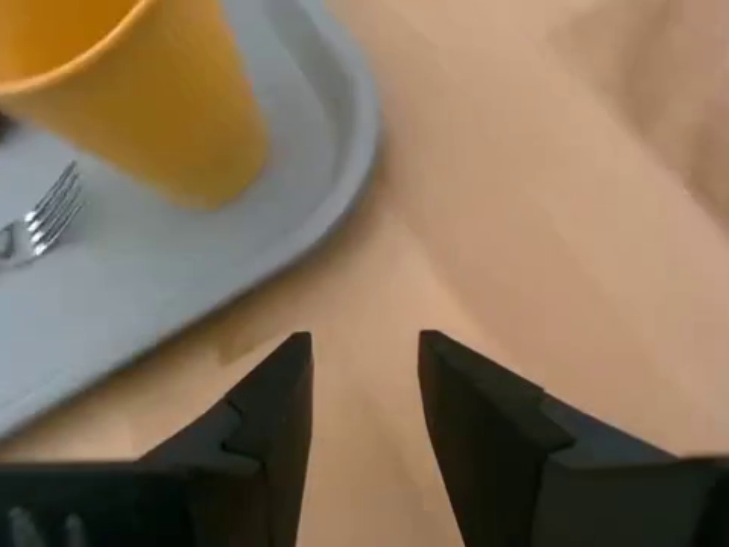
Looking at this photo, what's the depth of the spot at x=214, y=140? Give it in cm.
16.9 cm
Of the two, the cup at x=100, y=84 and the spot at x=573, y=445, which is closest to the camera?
the spot at x=573, y=445
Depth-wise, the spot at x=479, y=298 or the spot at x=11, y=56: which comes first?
the spot at x=11, y=56
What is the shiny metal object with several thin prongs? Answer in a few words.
A fork
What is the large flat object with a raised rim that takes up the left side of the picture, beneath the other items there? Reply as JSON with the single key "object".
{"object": "tray"}
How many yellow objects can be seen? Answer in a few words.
Just one
